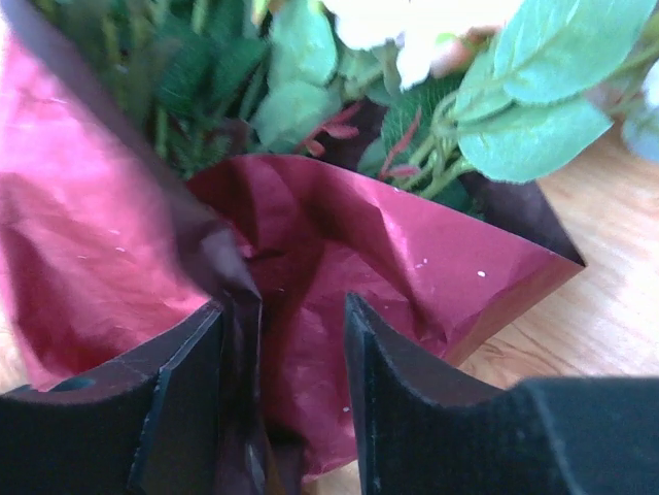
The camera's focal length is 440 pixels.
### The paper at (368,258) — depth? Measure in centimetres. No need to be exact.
16

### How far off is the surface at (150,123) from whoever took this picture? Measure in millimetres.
184

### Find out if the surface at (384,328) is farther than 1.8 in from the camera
yep

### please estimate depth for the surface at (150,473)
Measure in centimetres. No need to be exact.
6

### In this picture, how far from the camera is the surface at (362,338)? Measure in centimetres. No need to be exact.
10

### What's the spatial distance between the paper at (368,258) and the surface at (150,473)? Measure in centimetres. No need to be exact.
11

